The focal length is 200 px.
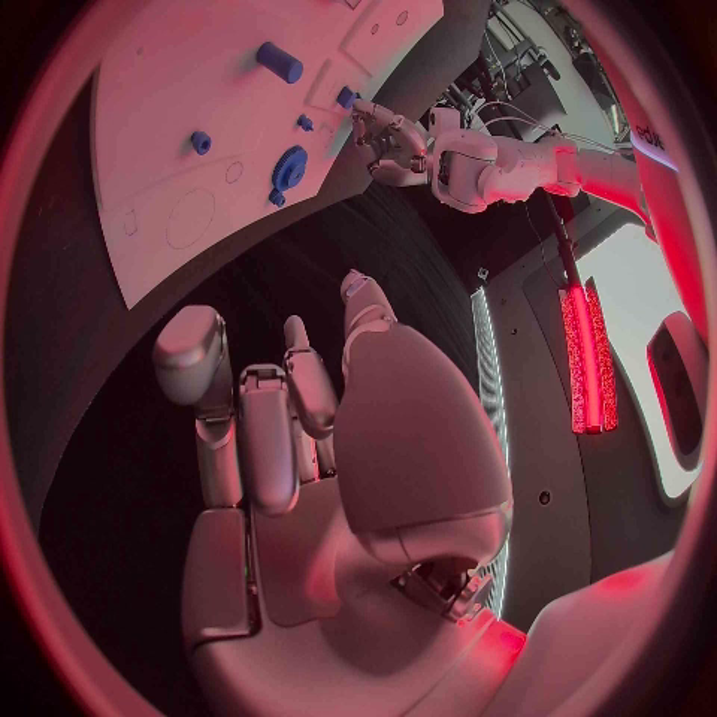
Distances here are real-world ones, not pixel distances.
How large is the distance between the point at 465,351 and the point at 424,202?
1.69 m

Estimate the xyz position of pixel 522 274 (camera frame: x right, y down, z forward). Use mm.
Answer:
(2469, -977, 2228)

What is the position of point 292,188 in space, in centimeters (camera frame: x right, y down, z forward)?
(-10.9, -24.1, 30.2)

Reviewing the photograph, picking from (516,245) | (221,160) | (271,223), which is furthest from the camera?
(516,245)

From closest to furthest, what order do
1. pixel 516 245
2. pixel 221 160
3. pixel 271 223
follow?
pixel 221 160, pixel 271 223, pixel 516 245

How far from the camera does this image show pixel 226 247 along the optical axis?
0.922 feet

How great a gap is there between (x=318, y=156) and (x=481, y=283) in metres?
3.43

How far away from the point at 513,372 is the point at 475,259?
5.121ft

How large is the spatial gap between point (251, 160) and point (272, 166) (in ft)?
0.15

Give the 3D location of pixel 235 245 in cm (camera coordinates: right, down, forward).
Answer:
(-20.8, -15.8, 29.9)

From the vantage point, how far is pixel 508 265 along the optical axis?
2.48 meters

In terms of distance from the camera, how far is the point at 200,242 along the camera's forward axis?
198 mm

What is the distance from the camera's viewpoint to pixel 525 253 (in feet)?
7.41

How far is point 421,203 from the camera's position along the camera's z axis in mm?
2366

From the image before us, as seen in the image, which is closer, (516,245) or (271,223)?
(271,223)

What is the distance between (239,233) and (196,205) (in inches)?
5.77

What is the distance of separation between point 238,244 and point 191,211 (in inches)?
6.31

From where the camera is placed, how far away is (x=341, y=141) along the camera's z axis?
0.967 ft

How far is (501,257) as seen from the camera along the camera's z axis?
8.087 feet

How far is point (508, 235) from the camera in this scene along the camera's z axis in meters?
2.21

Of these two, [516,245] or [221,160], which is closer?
[221,160]

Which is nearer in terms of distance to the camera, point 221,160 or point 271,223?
point 221,160

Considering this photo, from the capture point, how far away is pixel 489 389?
6.711 feet
